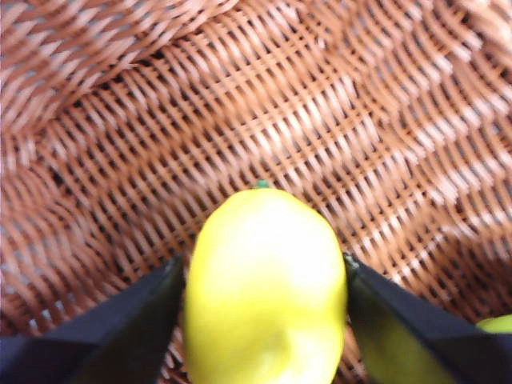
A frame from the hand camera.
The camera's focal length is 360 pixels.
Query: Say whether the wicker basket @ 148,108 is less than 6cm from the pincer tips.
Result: no
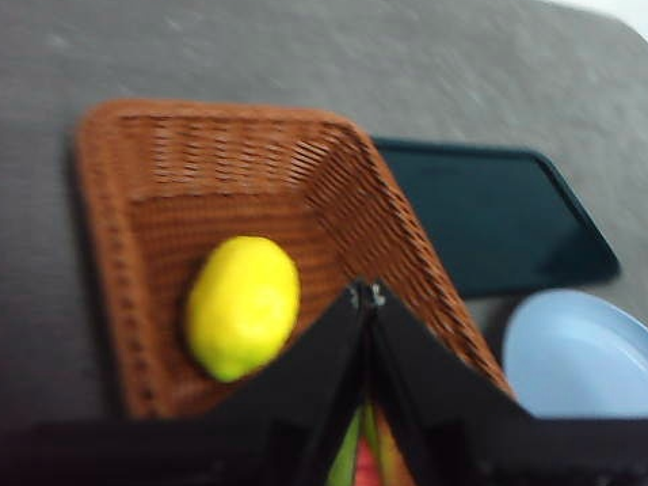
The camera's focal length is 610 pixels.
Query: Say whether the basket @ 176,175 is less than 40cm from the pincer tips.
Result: yes
